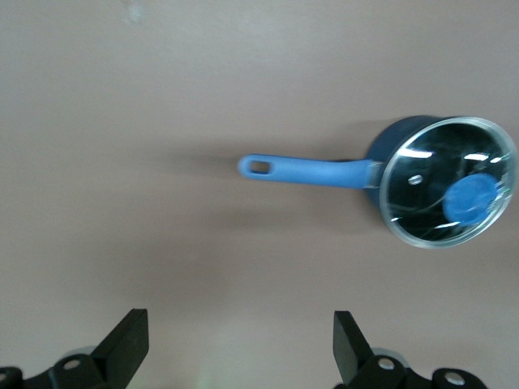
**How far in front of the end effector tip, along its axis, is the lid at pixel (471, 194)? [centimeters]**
Looks like 18.5 centimeters.

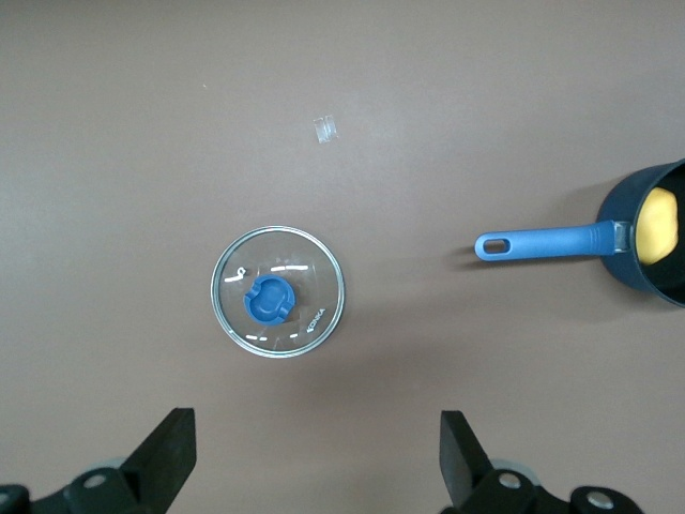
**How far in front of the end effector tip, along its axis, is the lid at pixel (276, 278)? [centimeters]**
Looks like 32.7 centimeters.

